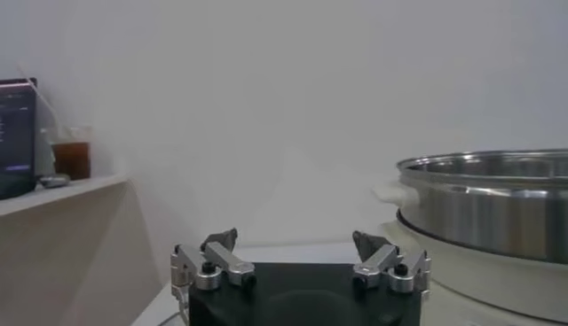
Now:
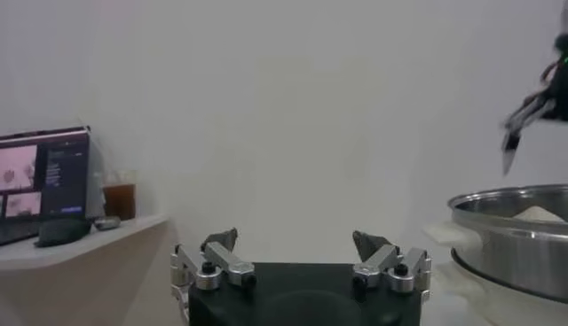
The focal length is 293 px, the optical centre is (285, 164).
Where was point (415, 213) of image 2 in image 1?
[375, 178]
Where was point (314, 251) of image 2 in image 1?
[276, 213]
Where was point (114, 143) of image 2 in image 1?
[64, 98]
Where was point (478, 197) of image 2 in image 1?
[427, 161]
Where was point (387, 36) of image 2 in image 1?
out of view
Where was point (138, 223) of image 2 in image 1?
[92, 183]
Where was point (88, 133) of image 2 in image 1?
[32, 86]
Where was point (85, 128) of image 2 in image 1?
[28, 81]
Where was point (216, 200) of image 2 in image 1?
[177, 161]
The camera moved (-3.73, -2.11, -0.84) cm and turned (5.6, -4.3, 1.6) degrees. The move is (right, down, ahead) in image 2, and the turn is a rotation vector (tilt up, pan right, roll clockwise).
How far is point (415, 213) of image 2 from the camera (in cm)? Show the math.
Same point in image 1: (375, 178)
Lens distortion: small
Corrected for the turn = (375, 178) rotated by (-5.6, 4.3, -1.6) degrees = (401, 205)
Parallax in x = 401 - 415 = -14 px
Pixels from centre = 401 - 285 = 116 px
Depth = (focal length * move right - pixels from centre * move ahead) / parallax = (293 * (-3.73) - 116 * (-0.84)) / (-14) = (-1092.89 - (-97.44)) / (-14) = -995.45 / (-14) = 71.1 cm
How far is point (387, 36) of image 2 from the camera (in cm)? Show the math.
Same point in image 1: out of view, so can't triangulate
Depth ≈ 69.3 cm
